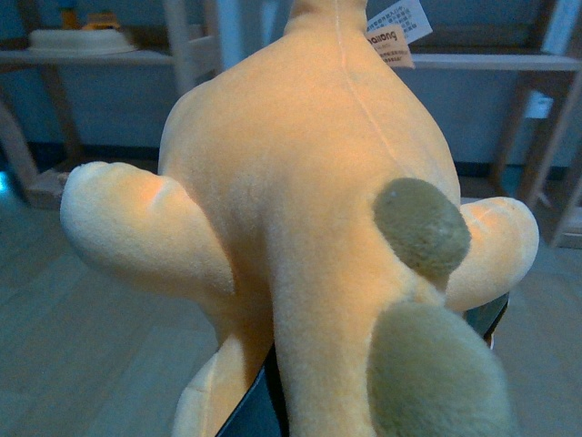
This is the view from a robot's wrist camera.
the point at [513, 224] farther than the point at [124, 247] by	3.7 cm.
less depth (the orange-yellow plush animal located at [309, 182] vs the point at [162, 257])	The orange-yellow plush animal located at [309, 182].
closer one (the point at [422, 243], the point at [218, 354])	The point at [422, 243].
